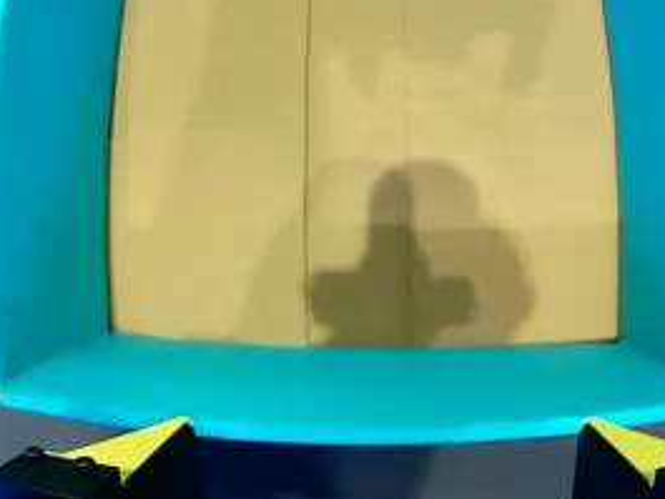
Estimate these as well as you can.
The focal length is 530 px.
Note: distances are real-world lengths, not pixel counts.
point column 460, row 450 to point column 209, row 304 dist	20 centimeters.
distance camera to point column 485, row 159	33 centimeters.
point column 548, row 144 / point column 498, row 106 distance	4 centimeters.
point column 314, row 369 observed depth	30 centimeters.
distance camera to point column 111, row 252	36 centimeters.
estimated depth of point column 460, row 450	34 centimeters.
